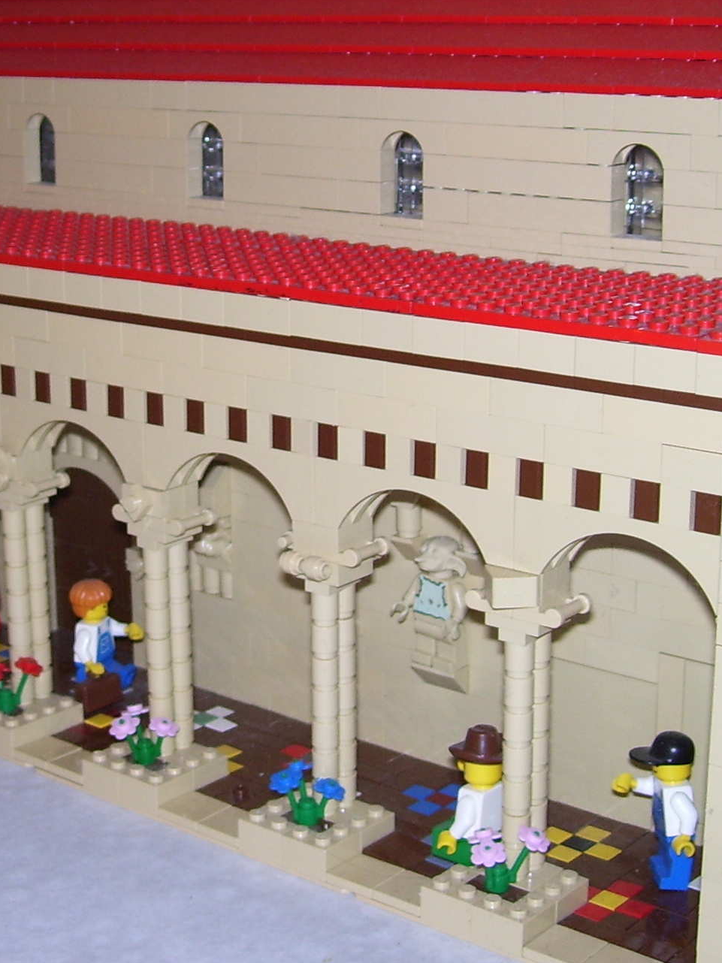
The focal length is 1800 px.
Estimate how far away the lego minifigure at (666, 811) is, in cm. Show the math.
Endpoints: (659, 731), (668, 891)
Physical size ≈ 4.3 cm
Size in the image = √((668 − 659)² + (891 − 731)²) = 160 px
Depth = focal length × physical size ÷ size in the image = 1800 × 4.3 ÷ 160 = 48.4 cm
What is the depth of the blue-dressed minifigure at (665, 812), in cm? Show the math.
Endpoints: (663, 730), (672, 892)
Physical size ≈ 4.3 cm
Size in the image = √((672 − 663)² + (892 − 730)²) = 162 px
Depth = focal length × physical size ÷ size in the image = 1800 × 4.3 ÷ 162 = 47.8 cm
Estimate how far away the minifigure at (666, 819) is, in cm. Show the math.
Endpoints: (661, 731), (670, 892)
Physical size ≈ 4.3 cm
Size in the image = √((670 − 661)² + (892 − 731)²) = 161 px
Depth = focal length × physical size ÷ size in the image = 1800 × 4.3 ÷ 161 = 48.1 cm
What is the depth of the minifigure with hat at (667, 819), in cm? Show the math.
Endpoints: (661, 731), (670, 892)
Physical size ≈ 4.3 cm
Size in the image = √((670 − 661)² + (892 − 731)²) = 161 px
Depth = focal length × physical size ÷ size in the image = 1800 × 4.3 ÷ 161 = 48.1 cm
